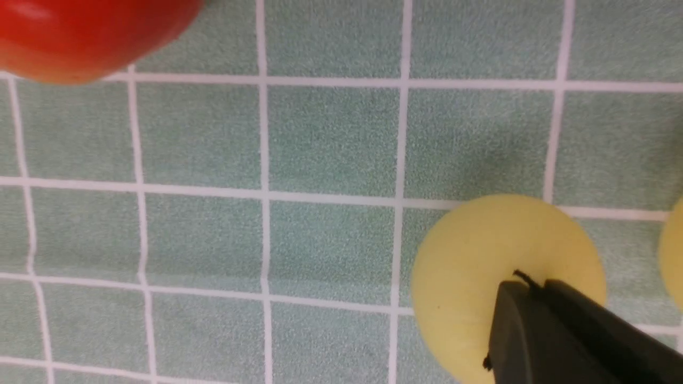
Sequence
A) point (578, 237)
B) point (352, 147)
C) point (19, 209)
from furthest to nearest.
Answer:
point (19, 209), point (352, 147), point (578, 237)

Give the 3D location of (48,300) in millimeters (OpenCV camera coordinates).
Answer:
(-121, 42, 197)

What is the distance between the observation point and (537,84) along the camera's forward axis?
153 millimetres

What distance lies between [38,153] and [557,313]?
186mm

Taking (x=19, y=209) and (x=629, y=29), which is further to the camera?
(x=19, y=209)

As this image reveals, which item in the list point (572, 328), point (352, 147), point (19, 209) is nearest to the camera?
point (572, 328)

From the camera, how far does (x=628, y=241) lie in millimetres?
159

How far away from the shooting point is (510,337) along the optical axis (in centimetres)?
10.2

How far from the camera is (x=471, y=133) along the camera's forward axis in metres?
0.159

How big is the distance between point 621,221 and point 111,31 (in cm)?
16.1

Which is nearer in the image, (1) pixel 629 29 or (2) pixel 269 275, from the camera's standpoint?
(1) pixel 629 29

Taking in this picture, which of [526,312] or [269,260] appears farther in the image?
[269,260]

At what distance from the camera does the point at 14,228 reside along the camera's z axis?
0.193m

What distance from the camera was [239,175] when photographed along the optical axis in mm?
174

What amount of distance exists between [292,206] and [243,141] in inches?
1.15

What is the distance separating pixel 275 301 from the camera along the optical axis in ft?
0.595

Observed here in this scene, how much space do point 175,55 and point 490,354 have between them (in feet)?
0.454

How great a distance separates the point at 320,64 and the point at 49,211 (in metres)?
0.121

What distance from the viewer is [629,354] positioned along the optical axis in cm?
8.3

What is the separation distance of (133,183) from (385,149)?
0.095 metres

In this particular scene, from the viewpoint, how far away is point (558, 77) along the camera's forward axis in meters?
0.152

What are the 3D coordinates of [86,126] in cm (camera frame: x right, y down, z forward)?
(-9.5, -2.7, 17.9)

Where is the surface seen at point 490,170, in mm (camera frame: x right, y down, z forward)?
(49, -9, 161)
